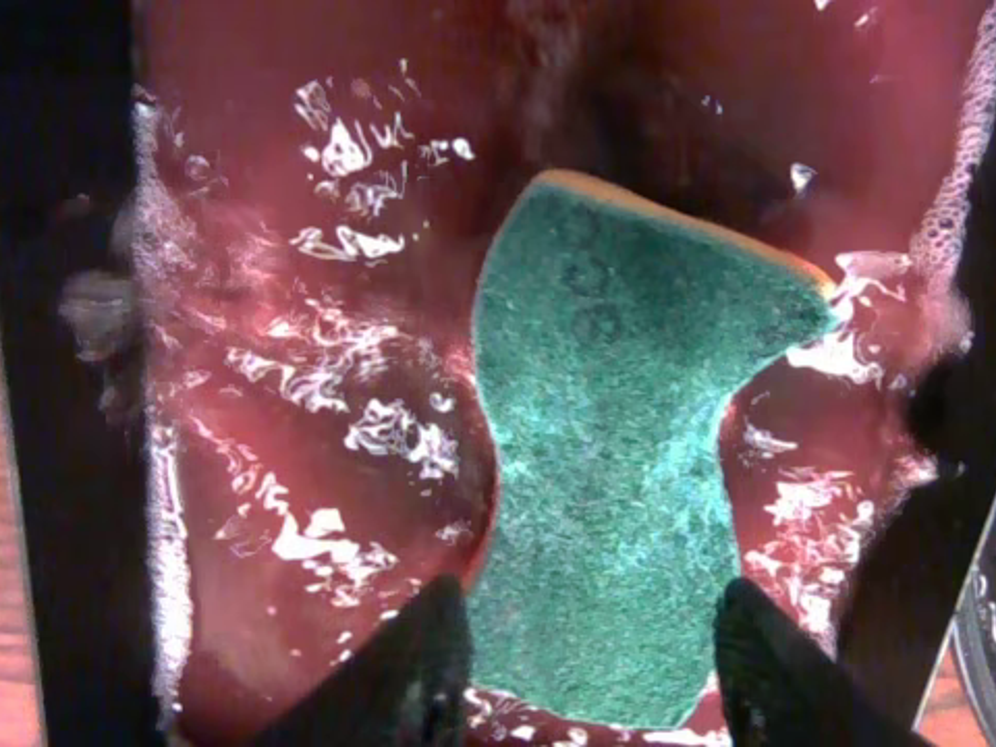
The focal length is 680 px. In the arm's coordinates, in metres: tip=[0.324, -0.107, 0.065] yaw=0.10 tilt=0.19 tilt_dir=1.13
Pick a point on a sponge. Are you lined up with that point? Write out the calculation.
Sponge: at (640, 308)
Going straight down, the gripper lands at: (565, 476)
Gap right in the image ≈ 0.014 m
Gap up in the image ≈ 0.036 m
Image right, in the arm's axes = (cos(yaw), sin(yaw)) = (cos(0.10), sin(0.10)) = (0.995, 0.100)
Image up, in the arm's axes = (-sin(yaw), cos(yaw)) = (-0.100, 0.995)
Move = gap right * image right + gap up * image up = 0.014 * (0.995, 0.100) + 0.036 * (-0.100, 0.995) = (0.010, 0.037) m
Target = tip + move = (0.324, -0.107) + (0.010, 0.037) = (0.334, -0.070) m
Length of the move = sqrt(0.010^2 + 0.037^2) = 0.038 m
Lined up (within 0.02 m)? 0.038 >= 0.02, so no
